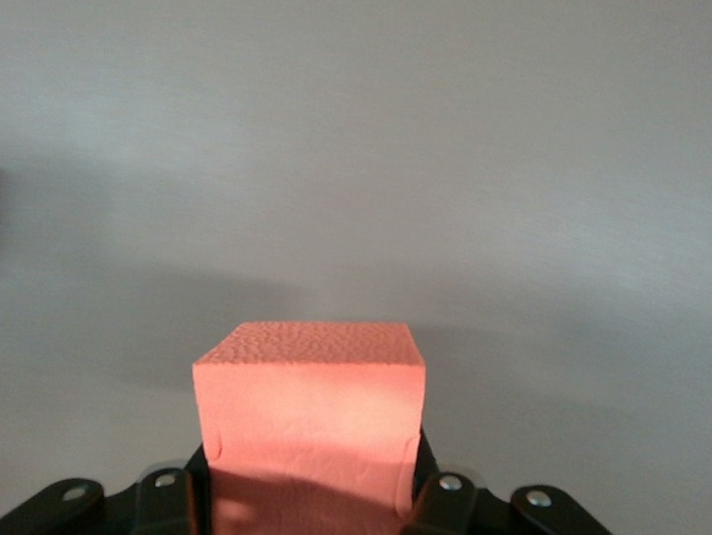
closer to camera (the orange block at (310, 438) vs the spot at (21, 266)): orange block at (310, 438)
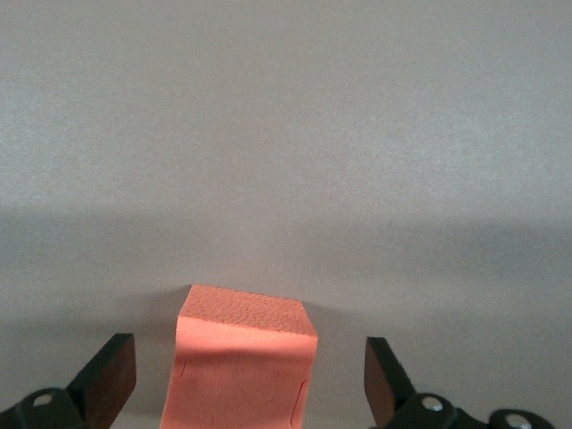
closer to camera (the spot at (570, 302) vs the orange block at (242, 323)): orange block at (242, 323)
